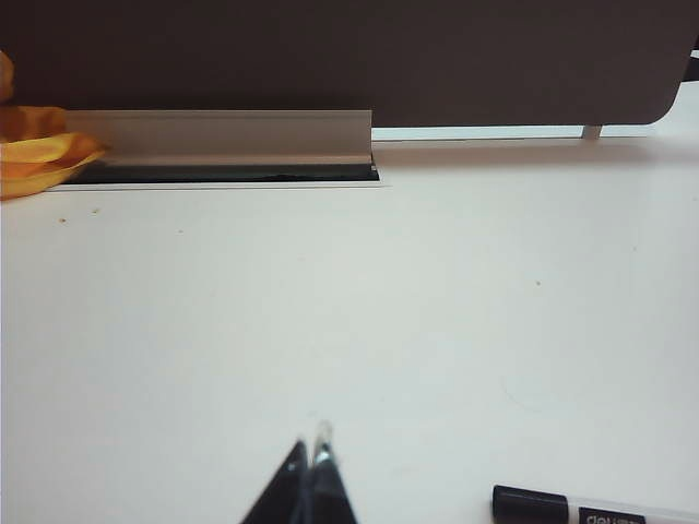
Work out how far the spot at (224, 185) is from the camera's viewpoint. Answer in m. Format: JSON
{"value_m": 0.553}
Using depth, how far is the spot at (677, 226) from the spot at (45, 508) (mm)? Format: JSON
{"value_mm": 541}
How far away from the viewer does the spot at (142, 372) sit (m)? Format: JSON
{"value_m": 0.306}
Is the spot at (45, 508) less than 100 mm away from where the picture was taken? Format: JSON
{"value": false}
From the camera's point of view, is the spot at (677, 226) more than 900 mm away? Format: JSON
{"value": false}
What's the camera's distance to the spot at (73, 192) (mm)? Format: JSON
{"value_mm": 529}
